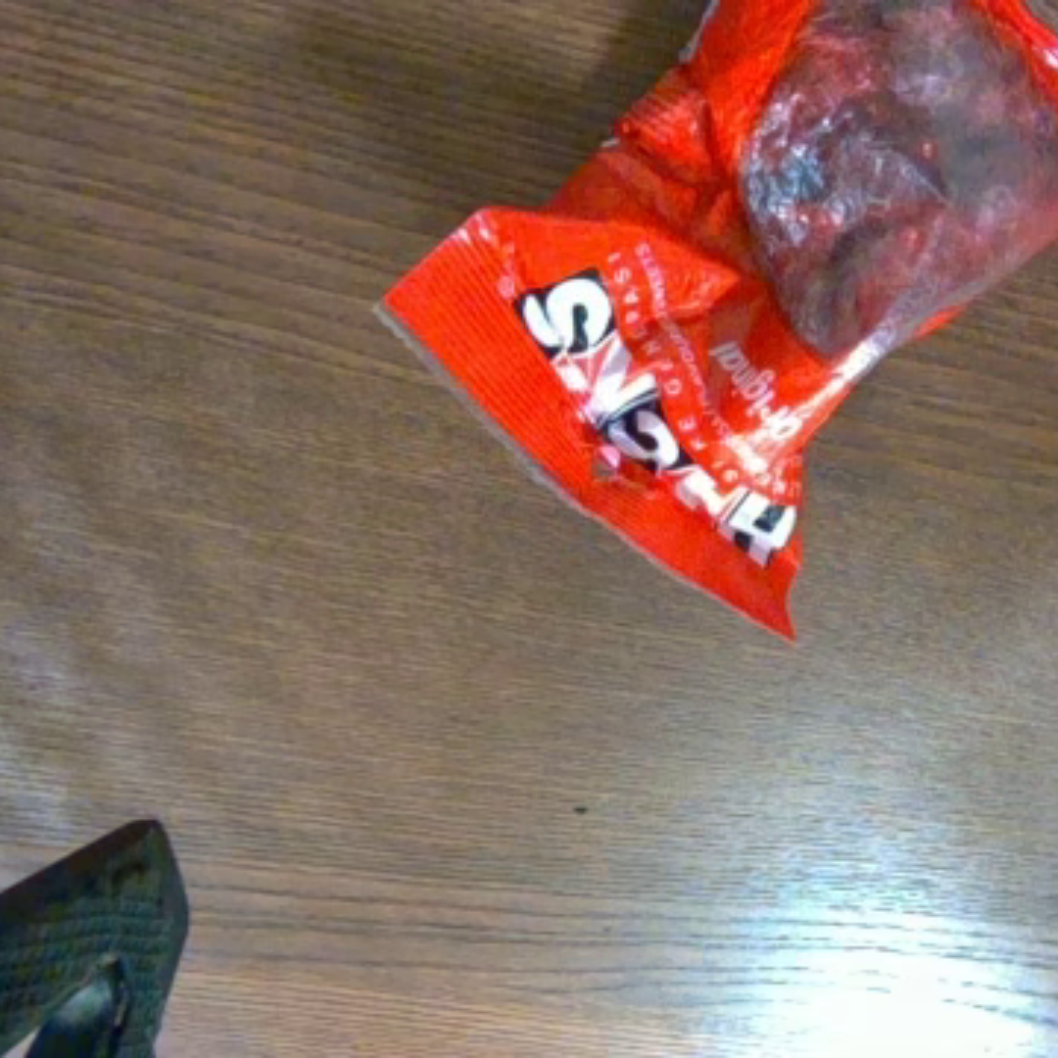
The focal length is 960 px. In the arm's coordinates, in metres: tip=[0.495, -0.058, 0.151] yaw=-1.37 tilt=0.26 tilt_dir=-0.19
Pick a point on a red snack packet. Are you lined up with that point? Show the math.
Red snack packet: pixel (742, 324)
Where the gripper would land: (595, 530)
Offset right in the image: about 0.030 m
Offset up in the image: about 0.053 m
Image right, in the arm's axes = (cos(yaw), sin(yaw)) = (cos(-1.37), sin(-1.37)) = (0.199, -0.980)
Image up, in the arm's axes = (-sin(yaw), cos(yaw)) = (0.980, 0.199)
Move = offset right * image right + offset up * image up = 0.030 * (0.199, -0.980) + 0.053 * (0.980, 0.199) = (0.058, -0.019) m
Goal = tip + move = (0.495, -0.058) + (0.058, -0.019) = (0.553, -0.077) m
Distance to move = sqrt(0.058^2 + (-0.019)^2) = 0.061 m
Lined up (within 0.02 m)? 0.061 >= 0.02, so no
